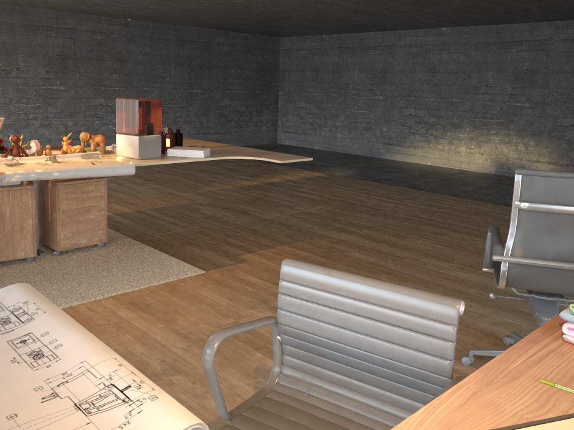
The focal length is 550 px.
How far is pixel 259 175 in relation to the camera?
8.20m

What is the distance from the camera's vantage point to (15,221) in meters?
3.84

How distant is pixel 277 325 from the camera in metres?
1.53

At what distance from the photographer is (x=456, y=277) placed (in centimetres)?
404

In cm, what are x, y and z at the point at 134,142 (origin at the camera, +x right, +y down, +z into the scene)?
(-115, -55, 411)

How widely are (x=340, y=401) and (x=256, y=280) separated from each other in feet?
7.74

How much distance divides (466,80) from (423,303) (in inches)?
371

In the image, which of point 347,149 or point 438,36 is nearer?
point 438,36

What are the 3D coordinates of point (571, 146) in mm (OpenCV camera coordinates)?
(4556, -1105, 8745)

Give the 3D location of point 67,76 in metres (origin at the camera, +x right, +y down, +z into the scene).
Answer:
(-3.97, -2.50, 9.71)

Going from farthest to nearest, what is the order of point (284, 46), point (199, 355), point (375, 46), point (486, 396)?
point (284, 46) > point (375, 46) > point (199, 355) > point (486, 396)

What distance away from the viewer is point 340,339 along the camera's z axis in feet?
4.66

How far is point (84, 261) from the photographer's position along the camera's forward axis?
4041 millimetres

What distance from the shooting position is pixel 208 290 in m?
3.60

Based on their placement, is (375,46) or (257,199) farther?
(375,46)

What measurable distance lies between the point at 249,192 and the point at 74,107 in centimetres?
488

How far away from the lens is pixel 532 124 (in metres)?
9.13

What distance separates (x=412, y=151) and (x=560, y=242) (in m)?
8.75

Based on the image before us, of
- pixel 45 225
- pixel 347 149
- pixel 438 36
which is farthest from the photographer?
pixel 347 149

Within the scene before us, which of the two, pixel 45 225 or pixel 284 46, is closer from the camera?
pixel 45 225

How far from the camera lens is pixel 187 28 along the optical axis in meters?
11.2

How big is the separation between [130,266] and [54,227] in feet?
2.23

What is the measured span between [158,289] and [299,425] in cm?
235
